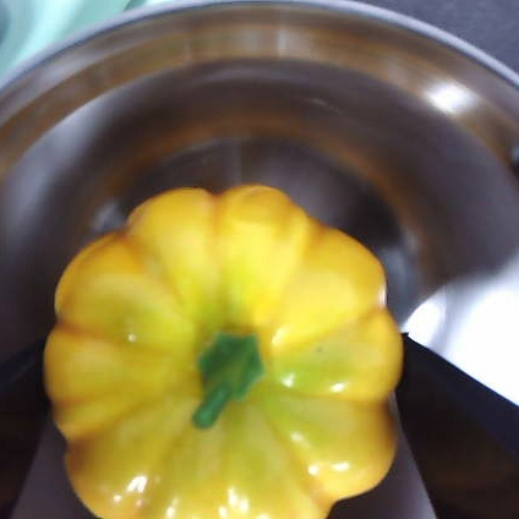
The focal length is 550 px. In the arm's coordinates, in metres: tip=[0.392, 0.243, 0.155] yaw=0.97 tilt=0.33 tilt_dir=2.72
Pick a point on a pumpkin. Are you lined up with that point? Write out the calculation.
Pumpkin: pixel (189, 276)
Going straight down, the gripper lands at: (225, 356)
Error right in the image ~ -0.006 m
Error up in the image ~ 0.021 m
Image right, in the arm's axes = (cos(yaw), sin(yaw)) = (cos(0.97), sin(0.97)) = (0.565, 0.825)
Image up, in the arm's axes = (-sin(yaw), cos(yaw)) = (-0.825, 0.565)
Move = error right * image right + error up * image up = -0.006 * (0.565, 0.825) + 0.021 * (-0.825, 0.565) = (-0.021, 0.007) m
Target = tip + move = (0.392, 0.243) + (-0.021, 0.007) = (0.371, 0.250) m
Length of the move = sqrt((-0.021)**2 + 0.007**2) = 0.022 m
Lined up (within 0.02 m)? 0.022 >= 0.02, so no
